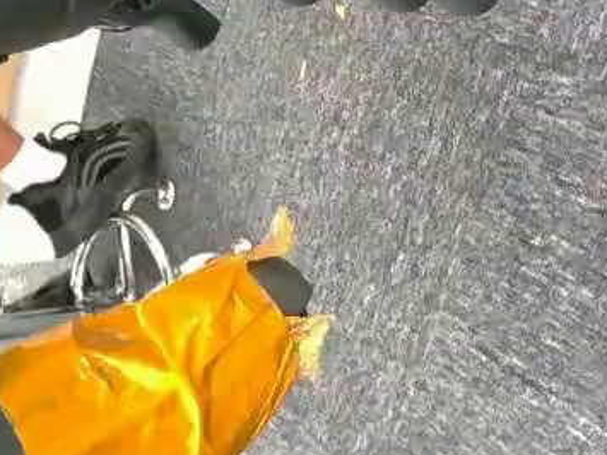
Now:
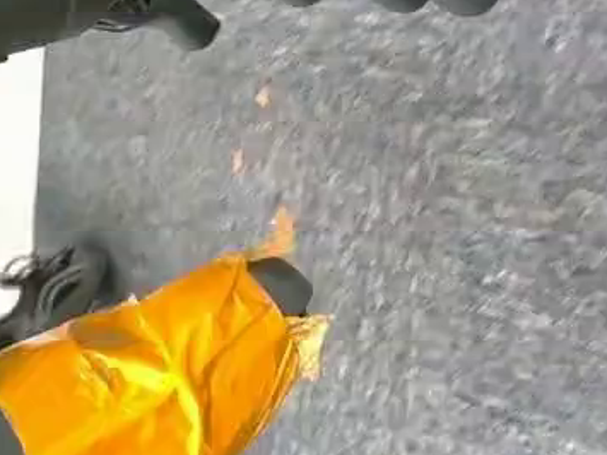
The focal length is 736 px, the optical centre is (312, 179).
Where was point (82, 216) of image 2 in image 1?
[136, 93]
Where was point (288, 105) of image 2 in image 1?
[364, 25]
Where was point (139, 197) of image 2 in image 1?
[195, 87]
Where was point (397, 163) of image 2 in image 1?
[467, 105]
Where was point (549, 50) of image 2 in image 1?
out of view
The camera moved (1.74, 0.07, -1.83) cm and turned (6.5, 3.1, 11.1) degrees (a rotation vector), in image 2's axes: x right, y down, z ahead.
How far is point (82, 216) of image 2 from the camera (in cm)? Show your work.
In image 1: (136, 93)
Lens distortion: small
With the camera's turn undone = (136, 93) rotated by (-6.5, -3.1, -11.1) degrees = (89, 215)
Parallax in x = 89 - 82 = 7 px, too small to triangulate
Depth by eye: about 113.9 cm
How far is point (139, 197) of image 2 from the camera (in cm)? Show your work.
In image 1: (195, 87)
Lens distortion: small
With the camera's turn undone = (195, 87) rotated by (-6.5, -3.1, -11.1) degrees = (147, 198)
Parallax in x = 147 - 139 = 8 px, too small to triangulate
Depth by eye: about 102.9 cm
